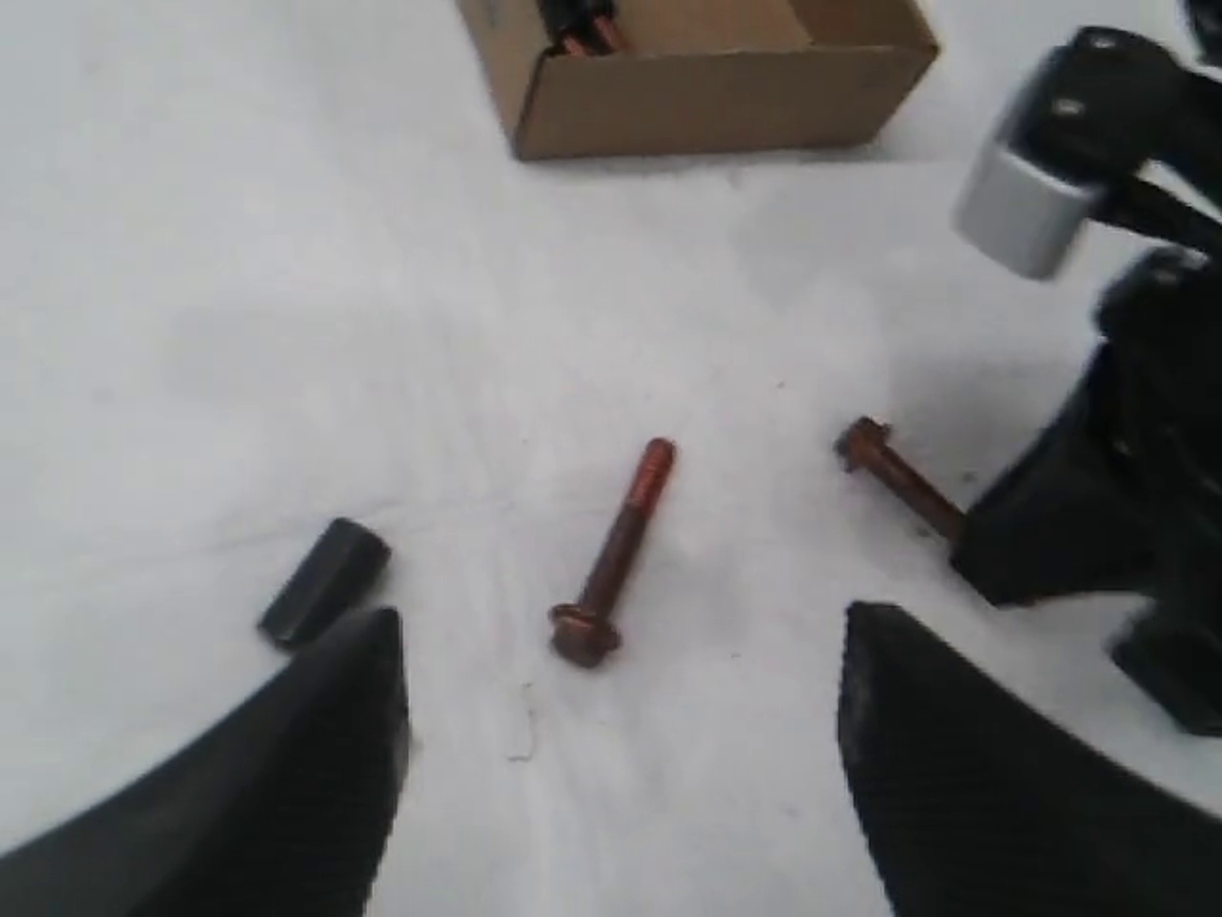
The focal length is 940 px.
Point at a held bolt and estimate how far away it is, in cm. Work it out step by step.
Pixel: (896, 476)
Opposite edges: (844, 432), (964, 518)
Size in the image = √((964 − 844)² + (518 − 432)²) = 148 px
Real size ≈ 4.6 cm
Depth = focal length × real size / size in the image = 940 × 4.6 / 148 = 29.2 cm
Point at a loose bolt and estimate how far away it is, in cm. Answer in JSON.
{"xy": [615, 554], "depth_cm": 26.4}
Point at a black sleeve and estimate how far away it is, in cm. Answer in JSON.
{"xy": [327, 579], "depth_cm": 23.2}
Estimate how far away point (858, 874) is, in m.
0.258
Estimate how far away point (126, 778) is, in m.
0.215
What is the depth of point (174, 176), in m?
0.279
